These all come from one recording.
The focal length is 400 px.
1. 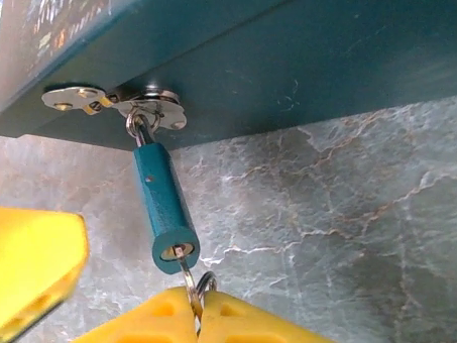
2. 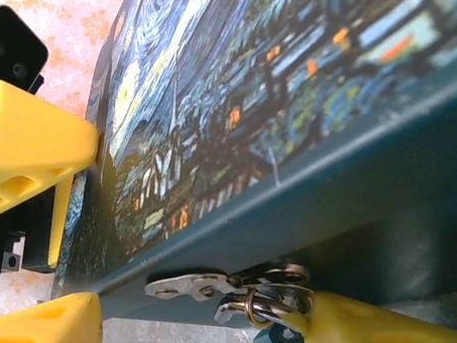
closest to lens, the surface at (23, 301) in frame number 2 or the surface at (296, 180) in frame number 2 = surface at (296, 180) in frame number 2
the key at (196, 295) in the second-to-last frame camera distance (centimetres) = 8.6
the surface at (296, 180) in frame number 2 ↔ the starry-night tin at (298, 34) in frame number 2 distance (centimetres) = 1.8
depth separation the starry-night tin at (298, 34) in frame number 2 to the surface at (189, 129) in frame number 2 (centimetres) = 2.2
